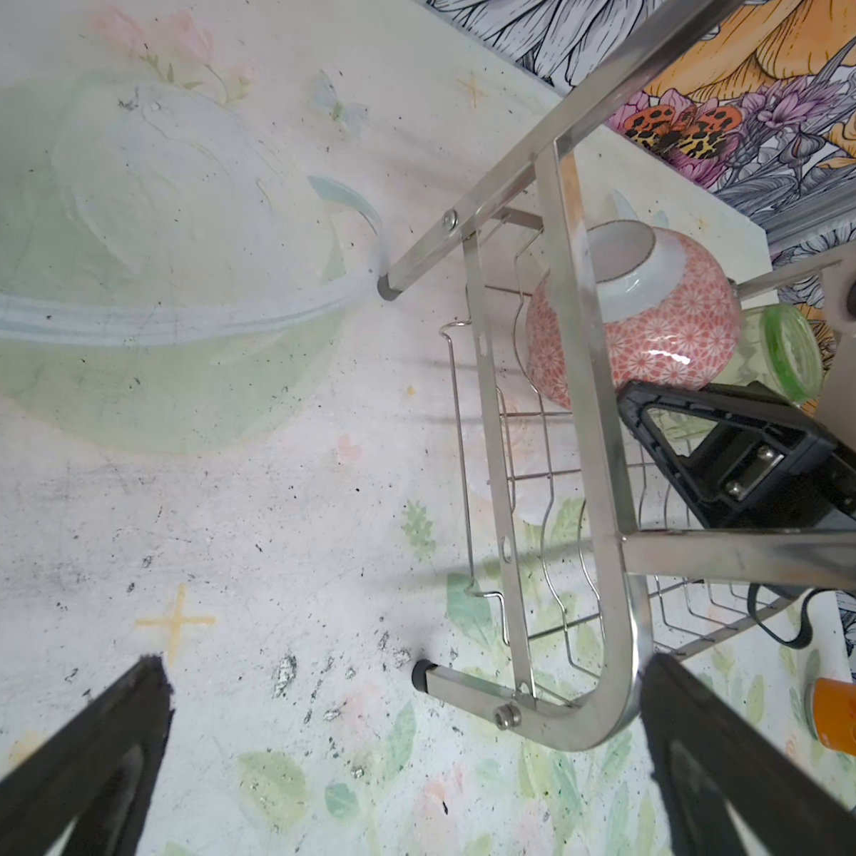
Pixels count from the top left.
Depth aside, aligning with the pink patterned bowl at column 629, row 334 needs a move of 0.110 m to the right and 0.015 m up.
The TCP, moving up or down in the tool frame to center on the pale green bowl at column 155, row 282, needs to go 0.033 m up.
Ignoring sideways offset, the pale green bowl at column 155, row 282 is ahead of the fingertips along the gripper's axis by 0.186 m.
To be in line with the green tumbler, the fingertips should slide 0.236 m to the right.
